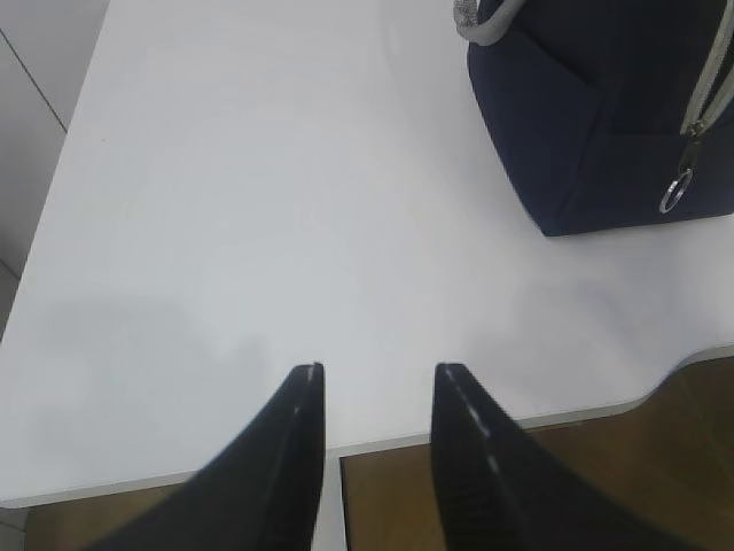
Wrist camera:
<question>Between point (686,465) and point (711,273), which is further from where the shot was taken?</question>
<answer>point (686,465)</answer>
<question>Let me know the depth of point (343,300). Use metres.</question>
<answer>~0.403 meters</answer>
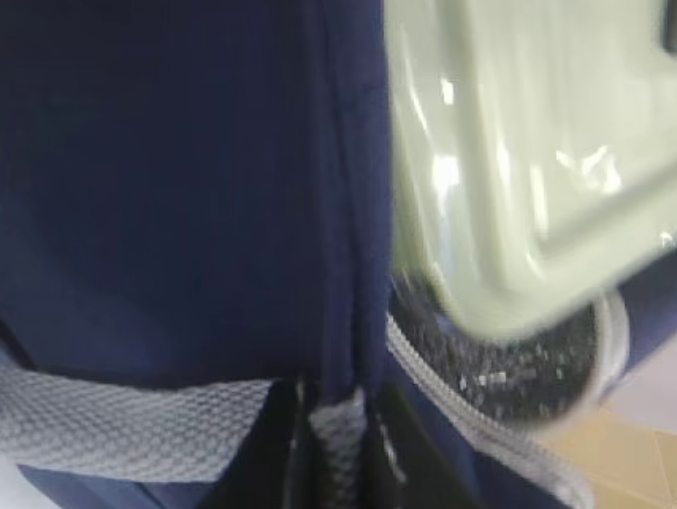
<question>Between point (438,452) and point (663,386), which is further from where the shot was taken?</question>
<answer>point (663,386)</answer>
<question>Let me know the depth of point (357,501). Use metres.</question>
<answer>~0.102 meters</answer>
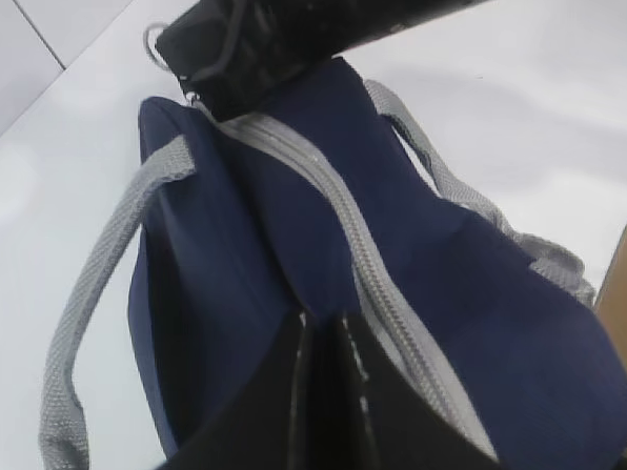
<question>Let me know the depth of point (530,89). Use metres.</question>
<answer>~0.528 meters</answer>
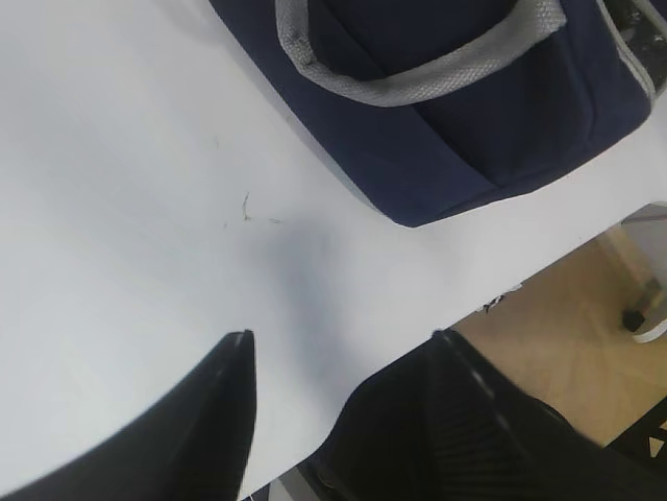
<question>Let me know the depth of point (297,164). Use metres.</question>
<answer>~0.395 meters</answer>
